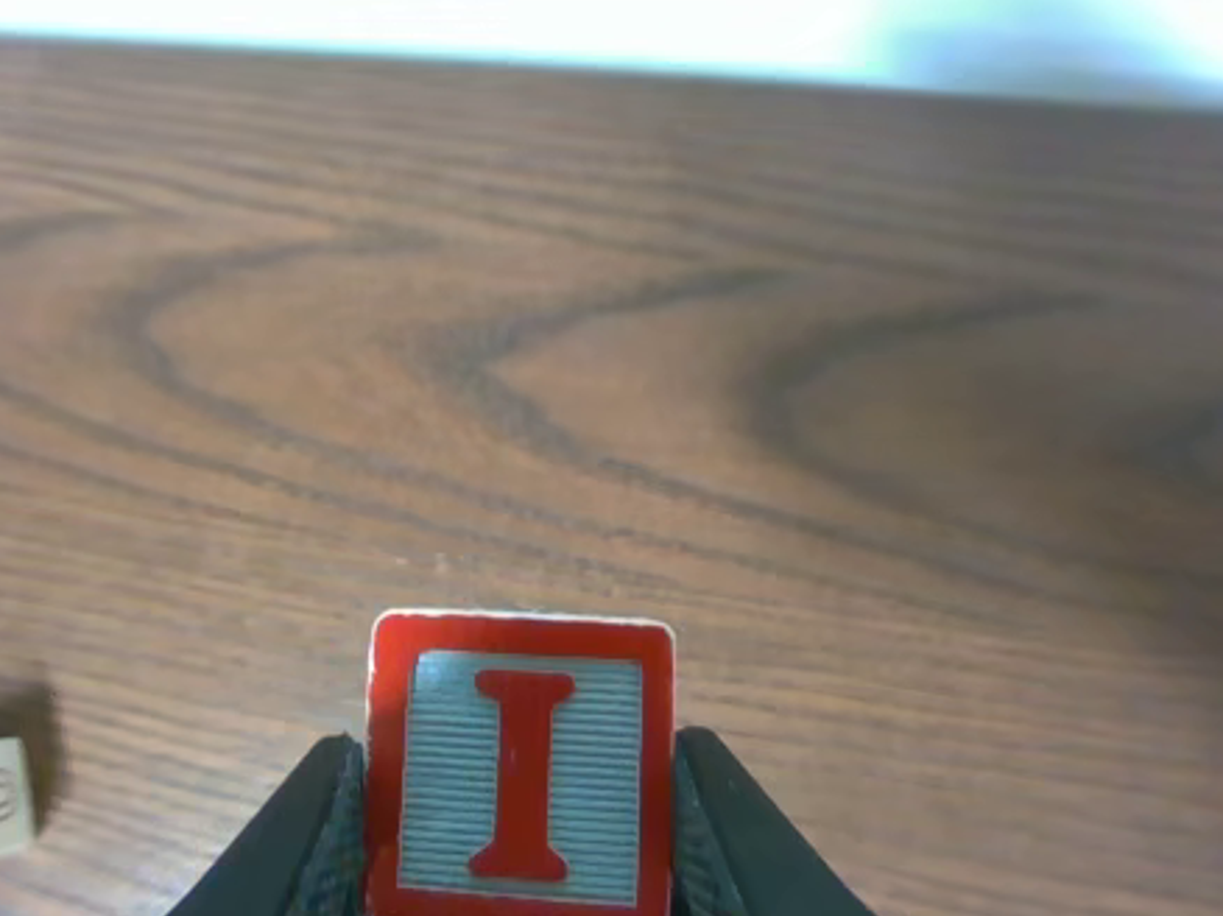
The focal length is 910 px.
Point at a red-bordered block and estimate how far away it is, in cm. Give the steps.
Location: (517, 699)
Opposite edges: (370, 771), (668, 780)
Size in the image = √((668 − 370)² + (780 − 771)²) = 298 px
Physical size ≈ 2.7 cm
Depth = focal length × physical size / size in the image = 910 × 2.7 / 298 = 8.2 cm
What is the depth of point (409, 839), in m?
0.083
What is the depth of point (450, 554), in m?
0.268
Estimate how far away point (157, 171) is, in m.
0.309
